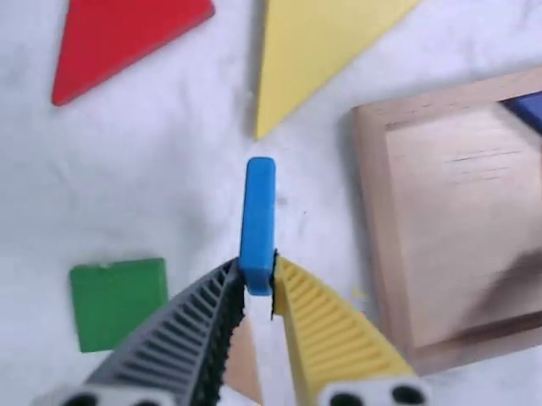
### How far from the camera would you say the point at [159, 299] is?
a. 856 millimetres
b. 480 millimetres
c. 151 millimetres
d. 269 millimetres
c

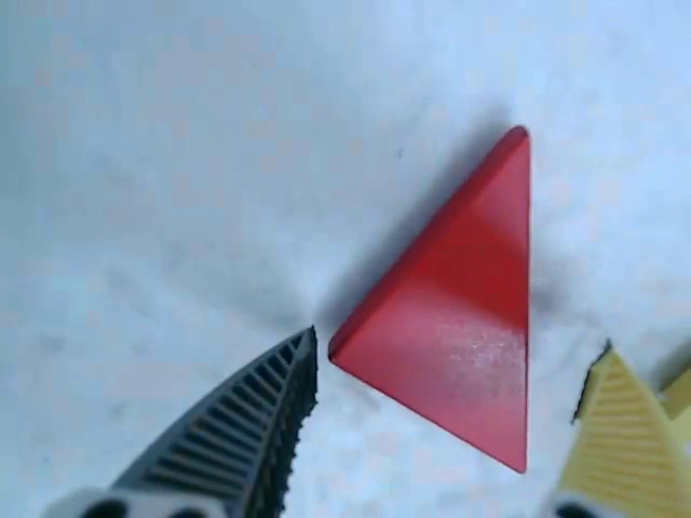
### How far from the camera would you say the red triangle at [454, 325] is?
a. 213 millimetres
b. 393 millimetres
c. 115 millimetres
c

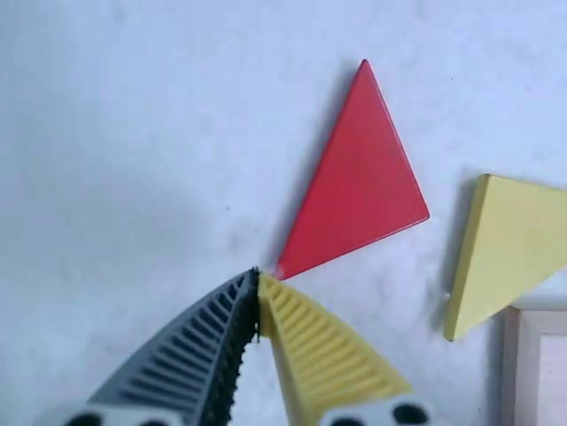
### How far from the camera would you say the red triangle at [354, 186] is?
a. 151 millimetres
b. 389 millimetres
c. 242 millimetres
a

